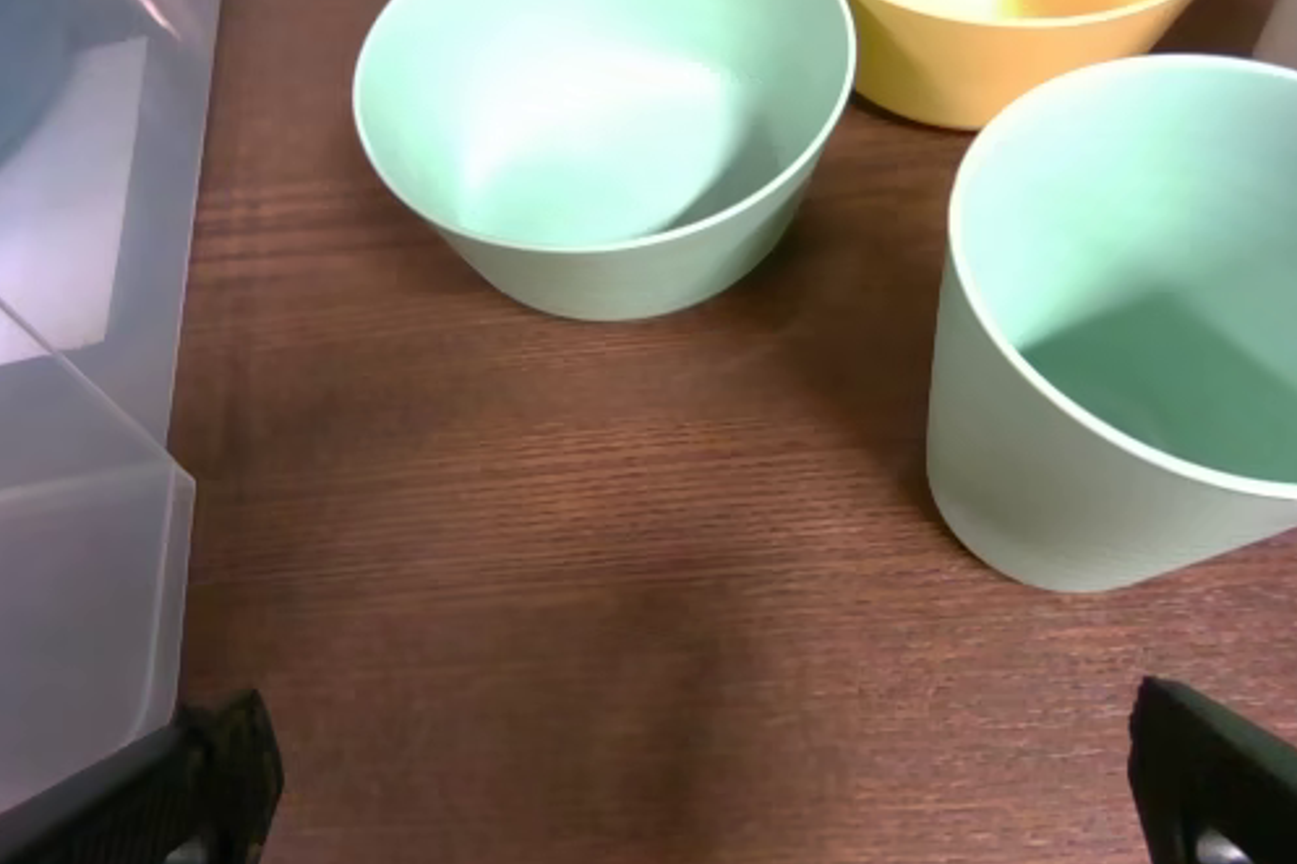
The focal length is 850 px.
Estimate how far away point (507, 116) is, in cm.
24.7
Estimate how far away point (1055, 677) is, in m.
0.174
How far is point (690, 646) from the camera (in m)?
0.183
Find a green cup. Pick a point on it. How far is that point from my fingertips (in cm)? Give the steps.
Where the fingertips would meet: pixel (679, 736), depth ~ 9.5 cm
Green cup: pixel (1230, 351), depth ~ 16.6 cm
Forward = object depth - fingertip depth = 16.6 - 9.5 = 7.1 cm
Right of the fingertips ~ 10.9 cm
Down from the fingertips ~ -4.9 cm
Total distance = sqrt(forward**2 + right**2 + down**2) = sqrt(7.1**2 + 10.9**2 + (-4.9)**2) = 13.9 cm
